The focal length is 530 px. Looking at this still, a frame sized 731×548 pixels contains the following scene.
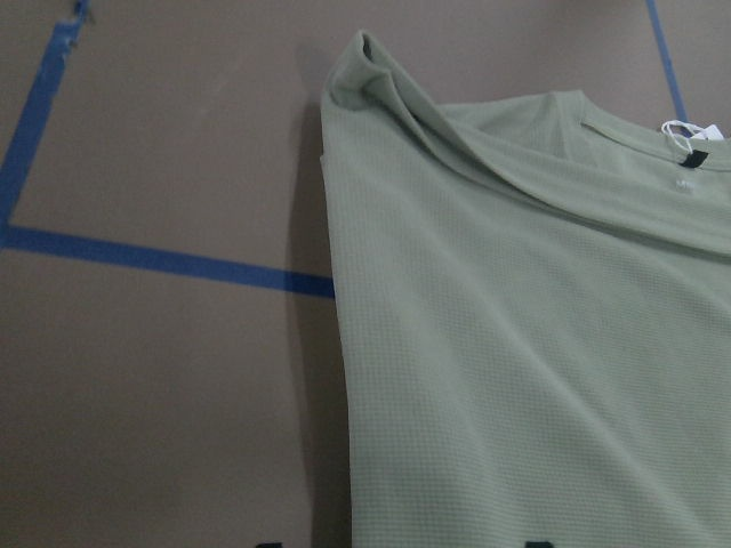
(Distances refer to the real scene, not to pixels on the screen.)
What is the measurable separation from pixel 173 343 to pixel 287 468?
0.066 metres

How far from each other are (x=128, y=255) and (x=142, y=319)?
28 mm

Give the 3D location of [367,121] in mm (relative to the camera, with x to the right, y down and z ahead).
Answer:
(1, -82, 281)

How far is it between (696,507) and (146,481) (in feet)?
0.816

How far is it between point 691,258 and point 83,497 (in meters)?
0.350

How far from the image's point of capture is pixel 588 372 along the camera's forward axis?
26.5 centimetres

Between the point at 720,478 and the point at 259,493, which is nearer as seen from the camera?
the point at 259,493

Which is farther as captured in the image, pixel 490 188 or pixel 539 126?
pixel 539 126

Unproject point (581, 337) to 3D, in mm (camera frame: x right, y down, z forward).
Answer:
(111, 31, 274)

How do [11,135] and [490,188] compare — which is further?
[490,188]

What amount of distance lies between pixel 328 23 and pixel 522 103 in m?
0.127

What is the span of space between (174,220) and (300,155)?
7.0 centimetres

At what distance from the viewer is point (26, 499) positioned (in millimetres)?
173

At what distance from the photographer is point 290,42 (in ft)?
0.941

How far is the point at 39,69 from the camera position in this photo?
0.759 feet

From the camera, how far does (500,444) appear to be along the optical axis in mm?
230

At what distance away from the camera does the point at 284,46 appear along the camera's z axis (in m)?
0.285

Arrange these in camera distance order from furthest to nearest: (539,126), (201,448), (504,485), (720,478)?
(539,126) → (720,478) → (504,485) → (201,448)

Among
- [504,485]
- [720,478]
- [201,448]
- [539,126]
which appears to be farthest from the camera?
[539,126]

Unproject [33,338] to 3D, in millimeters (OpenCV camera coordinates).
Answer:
(-120, 22, 191)

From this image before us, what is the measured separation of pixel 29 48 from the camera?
233 mm

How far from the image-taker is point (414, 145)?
0.287 metres

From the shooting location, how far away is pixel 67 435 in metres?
0.183
